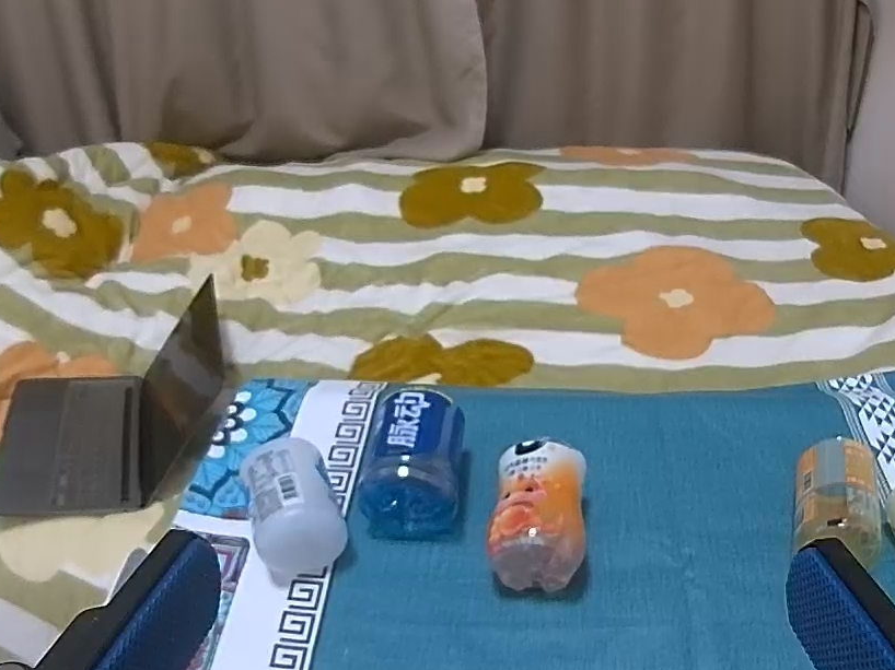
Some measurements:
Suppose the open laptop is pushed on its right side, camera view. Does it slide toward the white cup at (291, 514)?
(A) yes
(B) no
B
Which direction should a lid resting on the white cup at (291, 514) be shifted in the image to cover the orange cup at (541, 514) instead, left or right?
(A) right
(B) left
A
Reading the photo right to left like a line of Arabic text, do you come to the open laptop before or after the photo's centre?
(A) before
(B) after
B
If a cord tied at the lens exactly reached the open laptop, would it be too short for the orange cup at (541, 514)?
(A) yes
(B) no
B
